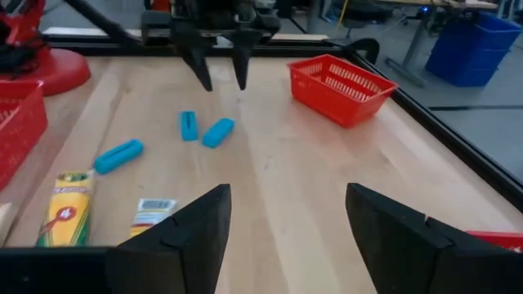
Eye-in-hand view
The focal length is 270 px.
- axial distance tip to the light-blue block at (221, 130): 26.0 centimetres.
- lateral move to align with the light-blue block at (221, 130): Left 7.0 centimetres.
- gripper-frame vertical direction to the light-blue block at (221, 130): Down.
